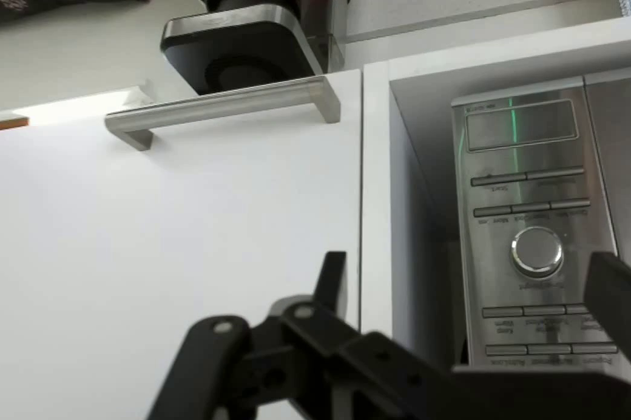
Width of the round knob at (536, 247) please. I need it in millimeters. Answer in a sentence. It's about 28 mm across.
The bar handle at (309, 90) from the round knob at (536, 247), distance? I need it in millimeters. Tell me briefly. 175 mm
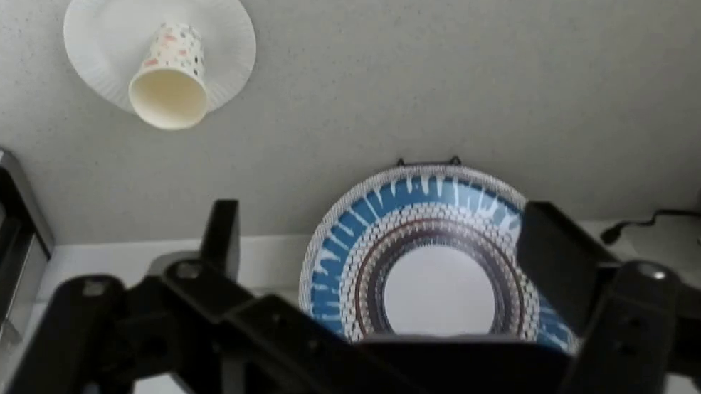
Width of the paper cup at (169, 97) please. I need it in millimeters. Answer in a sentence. It's about 77 mm across.
